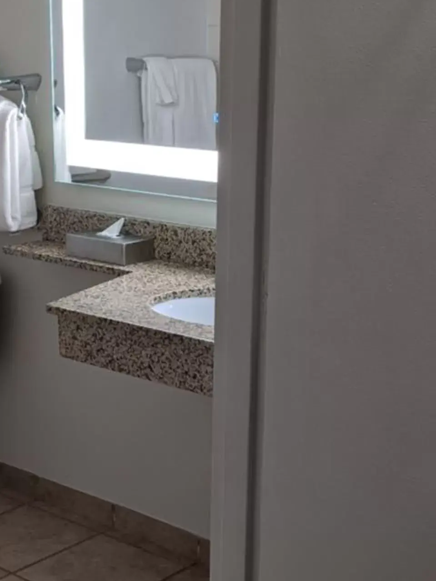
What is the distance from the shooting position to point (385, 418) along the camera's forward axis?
1587 millimetres

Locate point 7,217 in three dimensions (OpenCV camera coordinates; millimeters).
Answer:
(-581, -199, 2985)

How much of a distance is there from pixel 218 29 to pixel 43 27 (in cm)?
63

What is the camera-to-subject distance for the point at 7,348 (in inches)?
131

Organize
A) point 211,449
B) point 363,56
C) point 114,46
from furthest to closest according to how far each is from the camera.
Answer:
point 114,46
point 211,449
point 363,56

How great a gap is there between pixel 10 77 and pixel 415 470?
1.95 meters

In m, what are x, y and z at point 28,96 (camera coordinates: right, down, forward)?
(-0.54, -0.55, 3.07)

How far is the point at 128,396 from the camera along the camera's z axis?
9.88 feet

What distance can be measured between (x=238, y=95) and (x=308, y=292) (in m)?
0.33

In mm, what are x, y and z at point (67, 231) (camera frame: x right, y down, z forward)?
(-425, -166, 3057)

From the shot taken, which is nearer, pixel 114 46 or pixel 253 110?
pixel 253 110

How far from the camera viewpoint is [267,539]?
1.78 m

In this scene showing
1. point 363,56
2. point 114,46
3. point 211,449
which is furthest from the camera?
point 114,46

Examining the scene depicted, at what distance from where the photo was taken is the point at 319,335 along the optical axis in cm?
165

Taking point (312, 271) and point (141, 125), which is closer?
point (312, 271)

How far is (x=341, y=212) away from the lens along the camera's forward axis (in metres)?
1.60

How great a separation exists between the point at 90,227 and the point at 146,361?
90 centimetres

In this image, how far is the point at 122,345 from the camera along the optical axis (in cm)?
221

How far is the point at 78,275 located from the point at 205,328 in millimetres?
951

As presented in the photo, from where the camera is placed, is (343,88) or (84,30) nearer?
(343,88)

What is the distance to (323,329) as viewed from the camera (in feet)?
5.40

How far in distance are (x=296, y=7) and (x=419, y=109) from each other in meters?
0.26

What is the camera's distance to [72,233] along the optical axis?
2979mm
